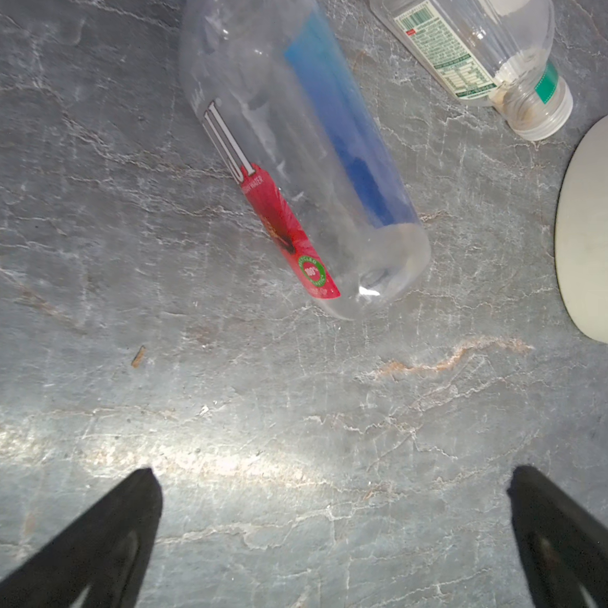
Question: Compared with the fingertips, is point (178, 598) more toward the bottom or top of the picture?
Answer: Bottom.

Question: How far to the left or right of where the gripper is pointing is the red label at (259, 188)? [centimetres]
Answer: 2.7 centimeters left.

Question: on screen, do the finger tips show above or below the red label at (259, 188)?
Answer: Below.

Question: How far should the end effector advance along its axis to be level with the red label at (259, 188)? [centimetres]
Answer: 9.3 centimeters.

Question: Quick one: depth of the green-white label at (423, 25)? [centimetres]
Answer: 19.8 centimeters.

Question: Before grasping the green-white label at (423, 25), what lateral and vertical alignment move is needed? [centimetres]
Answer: 5.7 centimeters right and 12.3 centimeters up.

